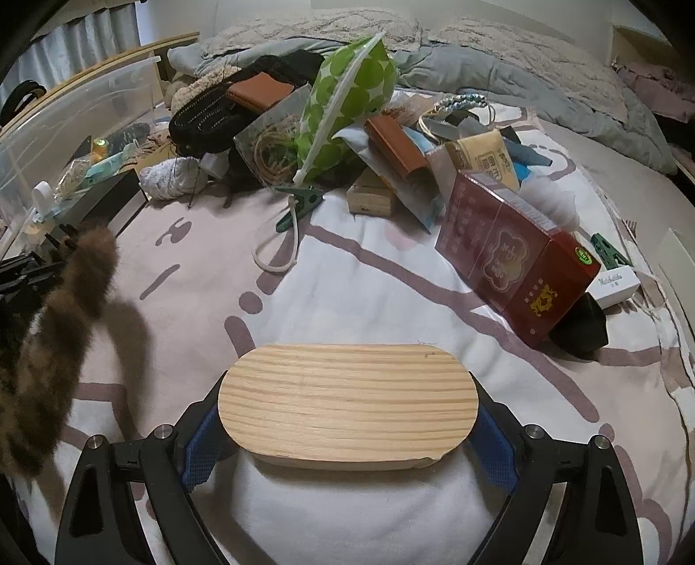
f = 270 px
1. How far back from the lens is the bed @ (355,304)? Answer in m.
0.138
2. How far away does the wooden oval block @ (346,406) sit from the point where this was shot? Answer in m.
0.078
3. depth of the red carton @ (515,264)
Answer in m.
0.114
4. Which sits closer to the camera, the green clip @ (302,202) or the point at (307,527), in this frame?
point at (307,527)
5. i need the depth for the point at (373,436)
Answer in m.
0.072
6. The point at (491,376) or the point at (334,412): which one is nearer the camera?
point at (334,412)
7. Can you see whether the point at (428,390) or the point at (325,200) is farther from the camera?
point at (325,200)
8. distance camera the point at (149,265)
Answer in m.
0.163
